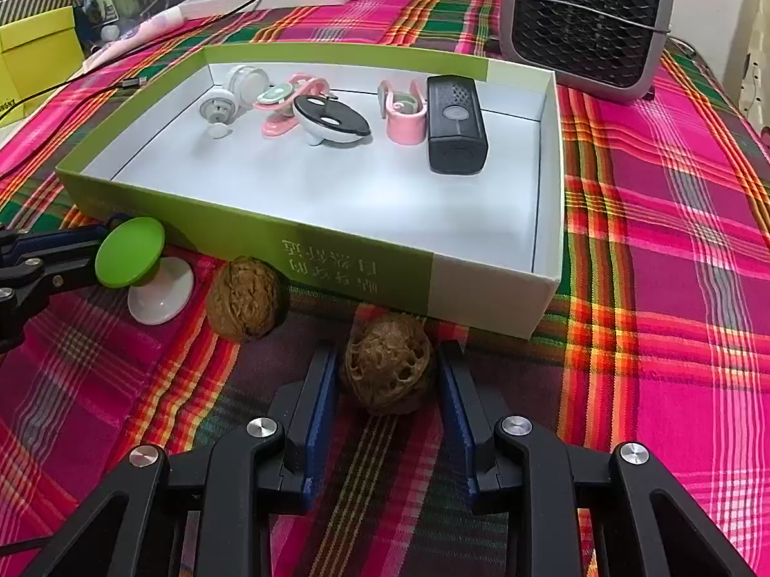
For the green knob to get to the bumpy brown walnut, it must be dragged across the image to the right.
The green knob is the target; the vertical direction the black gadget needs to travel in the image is down.
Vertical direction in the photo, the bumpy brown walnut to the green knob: up.
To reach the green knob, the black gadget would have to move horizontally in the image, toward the left.
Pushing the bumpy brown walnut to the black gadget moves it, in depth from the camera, farther
